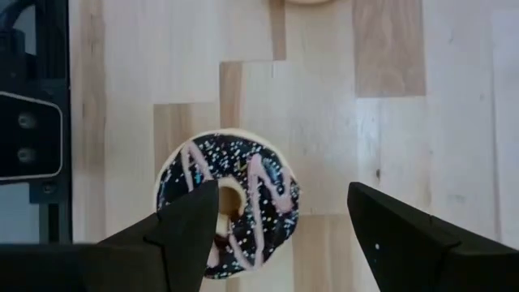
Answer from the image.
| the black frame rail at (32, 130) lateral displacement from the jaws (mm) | left 131 |
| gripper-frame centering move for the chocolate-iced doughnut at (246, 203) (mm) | left 18, down 20 |
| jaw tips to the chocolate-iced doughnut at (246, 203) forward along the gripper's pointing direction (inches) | 1 |
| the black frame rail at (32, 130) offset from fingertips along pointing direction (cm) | 4 |
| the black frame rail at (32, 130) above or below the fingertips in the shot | above |
